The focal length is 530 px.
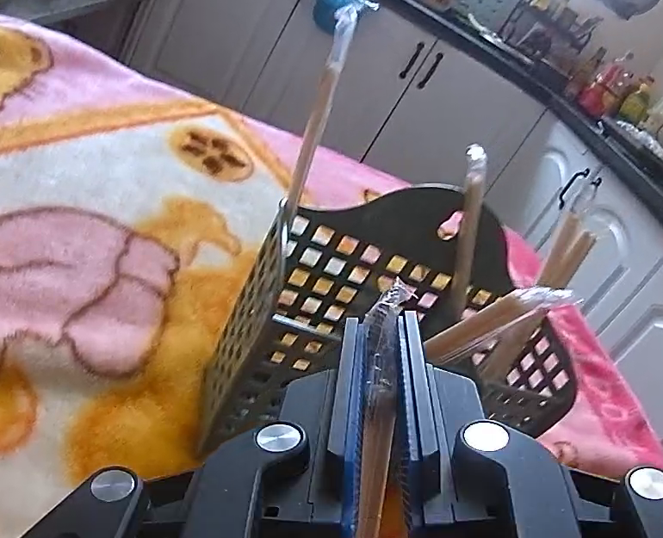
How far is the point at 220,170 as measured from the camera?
492 mm

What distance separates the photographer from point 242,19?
1419 mm

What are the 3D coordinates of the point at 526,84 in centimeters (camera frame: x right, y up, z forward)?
(58.9, 55.2, 146.4)

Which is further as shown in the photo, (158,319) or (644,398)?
(644,398)

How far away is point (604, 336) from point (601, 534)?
3.267 ft

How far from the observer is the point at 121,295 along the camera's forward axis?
316 mm

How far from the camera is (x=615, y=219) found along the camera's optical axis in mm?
1034

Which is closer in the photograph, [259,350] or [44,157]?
[259,350]

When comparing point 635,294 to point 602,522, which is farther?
point 635,294

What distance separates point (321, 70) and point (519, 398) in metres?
1.399

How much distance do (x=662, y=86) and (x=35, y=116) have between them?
7.128 ft

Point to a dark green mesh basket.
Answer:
[257,330]

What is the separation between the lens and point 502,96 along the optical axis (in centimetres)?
149.3

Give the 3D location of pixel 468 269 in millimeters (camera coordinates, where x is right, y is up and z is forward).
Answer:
(73, -1, 279)

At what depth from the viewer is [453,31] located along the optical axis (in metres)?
1.401

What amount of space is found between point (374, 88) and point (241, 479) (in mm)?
1549

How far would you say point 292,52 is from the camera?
1.467 meters

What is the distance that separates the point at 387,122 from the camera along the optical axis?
61.70 inches
